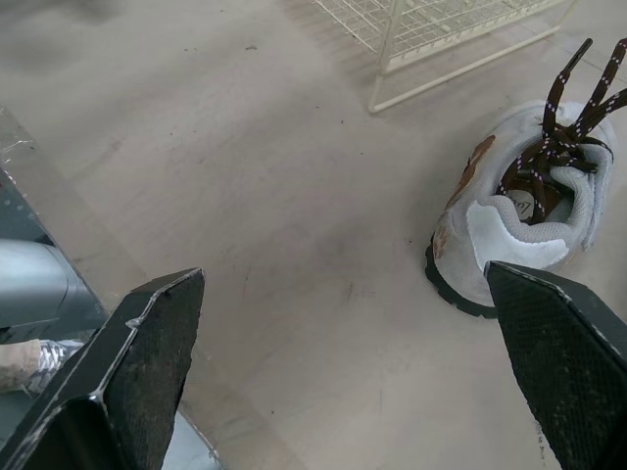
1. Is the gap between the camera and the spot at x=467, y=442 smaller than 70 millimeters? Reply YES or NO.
NO
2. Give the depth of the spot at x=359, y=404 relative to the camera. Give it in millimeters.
That's 174 millimeters.
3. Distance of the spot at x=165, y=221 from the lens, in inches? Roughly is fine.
It's about 8 inches away.
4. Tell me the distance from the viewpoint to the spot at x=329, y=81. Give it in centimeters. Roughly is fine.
The camera is 28 centimeters from the spot at x=329, y=81.
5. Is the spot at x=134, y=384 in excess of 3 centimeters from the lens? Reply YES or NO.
YES
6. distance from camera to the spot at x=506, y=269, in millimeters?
Its depth is about 94 millimeters.
